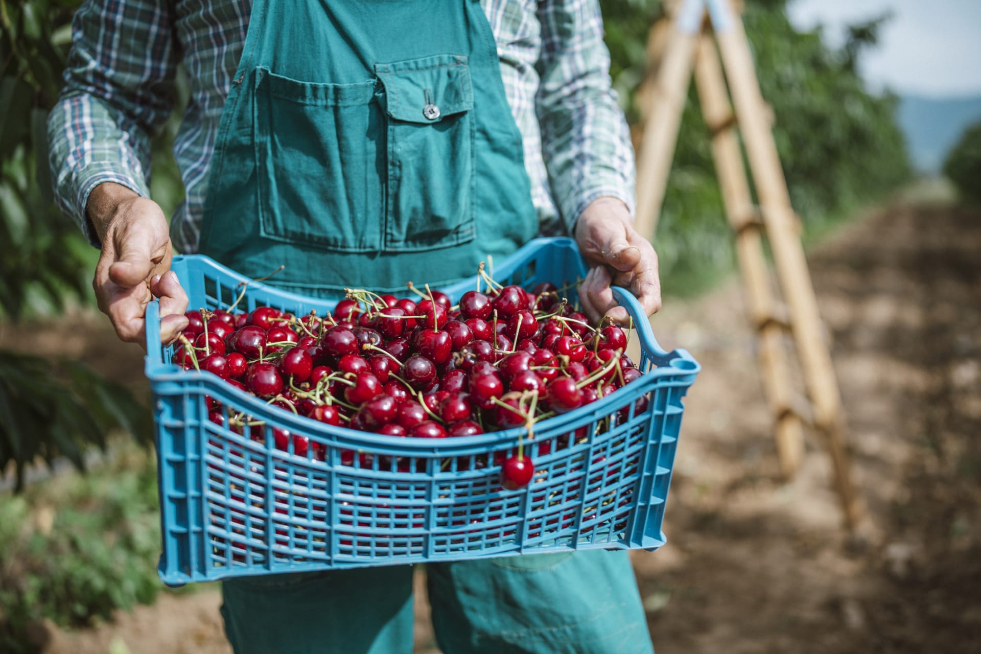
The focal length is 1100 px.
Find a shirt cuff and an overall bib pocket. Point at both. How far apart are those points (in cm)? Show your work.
Shirt cuff: pixel (93, 181), depth ≈ 123.1 cm
Overall bib pocket: pixel (429, 153), depth ≈ 129.0 cm
Difference across the image ≈ 37.4 cm
Depth difference = 129.0 - 123.1 = 5.9 cm
Total distance = √(difference across the image² + depth difference²) = √(37.4² + 5.9²) = 37.9 cm
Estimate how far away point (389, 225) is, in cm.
131.1
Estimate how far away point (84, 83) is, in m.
1.313
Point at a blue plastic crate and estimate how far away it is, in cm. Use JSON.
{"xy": [441, 477], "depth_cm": 103.8}
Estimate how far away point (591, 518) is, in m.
1.108
